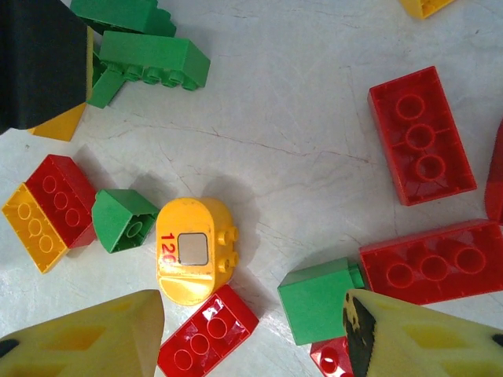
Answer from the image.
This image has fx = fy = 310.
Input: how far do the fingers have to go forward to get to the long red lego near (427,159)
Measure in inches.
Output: About 3.0 in.
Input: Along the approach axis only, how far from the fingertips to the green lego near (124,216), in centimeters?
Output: About 9.7 cm.
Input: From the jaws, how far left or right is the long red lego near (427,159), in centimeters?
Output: 8.8 cm to the right.
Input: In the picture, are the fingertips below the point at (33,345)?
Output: No.
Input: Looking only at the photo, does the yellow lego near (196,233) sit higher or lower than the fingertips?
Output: Higher.
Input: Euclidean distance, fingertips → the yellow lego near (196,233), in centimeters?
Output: About 9.0 cm.
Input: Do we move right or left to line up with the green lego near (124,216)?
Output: Left.
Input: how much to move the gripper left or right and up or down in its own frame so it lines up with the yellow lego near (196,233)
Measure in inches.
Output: 1.2 in to the left, 1.1 in down.
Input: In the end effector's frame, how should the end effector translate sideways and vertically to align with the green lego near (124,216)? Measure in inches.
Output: 3.1 in to the left, 1.1 in down.
